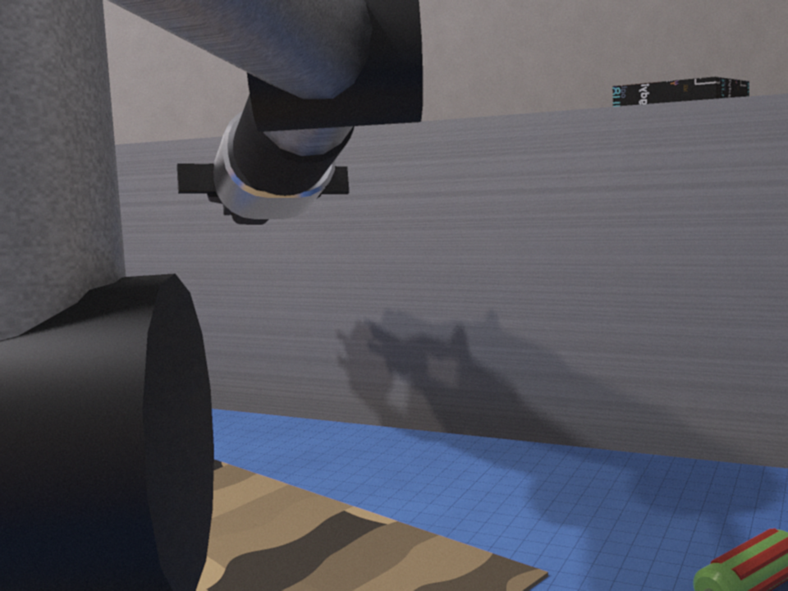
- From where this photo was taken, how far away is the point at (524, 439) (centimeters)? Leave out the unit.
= 70.7
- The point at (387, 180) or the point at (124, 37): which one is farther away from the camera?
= point at (124, 37)
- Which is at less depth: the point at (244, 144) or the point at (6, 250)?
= point at (6, 250)
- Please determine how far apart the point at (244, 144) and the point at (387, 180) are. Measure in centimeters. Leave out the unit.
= 24.8
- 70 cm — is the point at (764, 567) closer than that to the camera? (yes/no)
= Yes.
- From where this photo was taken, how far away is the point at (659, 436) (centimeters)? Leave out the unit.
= 65.6
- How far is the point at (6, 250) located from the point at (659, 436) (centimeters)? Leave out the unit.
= 57.7
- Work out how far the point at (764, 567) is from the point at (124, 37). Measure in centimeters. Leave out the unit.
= 243.6
